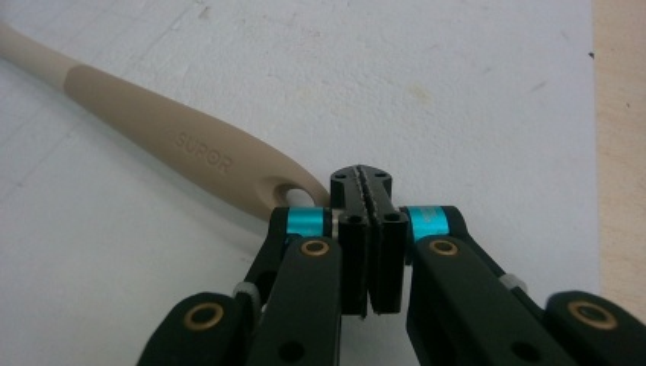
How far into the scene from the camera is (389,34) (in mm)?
162

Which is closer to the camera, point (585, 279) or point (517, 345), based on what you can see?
point (517, 345)

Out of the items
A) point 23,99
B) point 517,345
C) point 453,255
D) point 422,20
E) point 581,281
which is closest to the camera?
point 517,345

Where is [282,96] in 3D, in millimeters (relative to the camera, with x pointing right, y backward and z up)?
(-17, -141, 37)

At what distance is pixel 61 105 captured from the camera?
0.451ft

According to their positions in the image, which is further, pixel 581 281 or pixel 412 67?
pixel 412 67

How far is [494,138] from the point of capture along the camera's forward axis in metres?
0.132

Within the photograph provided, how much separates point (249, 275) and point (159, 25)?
151 millimetres

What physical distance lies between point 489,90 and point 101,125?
16.4 centimetres

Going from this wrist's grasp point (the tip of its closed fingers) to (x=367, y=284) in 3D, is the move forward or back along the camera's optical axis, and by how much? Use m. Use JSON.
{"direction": "back", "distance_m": 0.035}

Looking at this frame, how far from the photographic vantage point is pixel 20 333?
9.5 centimetres

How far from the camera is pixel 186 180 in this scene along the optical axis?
121 mm

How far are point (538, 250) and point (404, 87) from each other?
3.22 inches

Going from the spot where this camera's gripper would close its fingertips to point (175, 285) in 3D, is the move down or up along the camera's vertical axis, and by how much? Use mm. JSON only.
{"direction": "down", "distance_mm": 24}

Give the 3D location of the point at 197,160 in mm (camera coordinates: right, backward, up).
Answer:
(-38, -101, 7)

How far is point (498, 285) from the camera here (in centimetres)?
5.7

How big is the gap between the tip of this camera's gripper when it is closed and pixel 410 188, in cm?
2.5

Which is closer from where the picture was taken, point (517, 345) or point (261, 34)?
point (517, 345)

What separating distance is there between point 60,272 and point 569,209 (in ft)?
0.568

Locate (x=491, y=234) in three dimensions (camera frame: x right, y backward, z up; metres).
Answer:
(0.058, -0.112, -0.017)

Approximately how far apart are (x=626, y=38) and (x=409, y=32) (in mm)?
109

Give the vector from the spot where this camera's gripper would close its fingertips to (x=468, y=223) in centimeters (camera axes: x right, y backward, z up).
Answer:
(4.2, -0.2, -0.5)

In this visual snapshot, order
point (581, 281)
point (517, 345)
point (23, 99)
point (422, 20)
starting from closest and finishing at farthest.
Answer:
1. point (517, 345)
2. point (581, 281)
3. point (23, 99)
4. point (422, 20)

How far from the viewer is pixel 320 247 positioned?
6.9cm

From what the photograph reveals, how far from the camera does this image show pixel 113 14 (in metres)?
0.168

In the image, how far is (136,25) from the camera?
0.537ft

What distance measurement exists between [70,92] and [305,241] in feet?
0.425
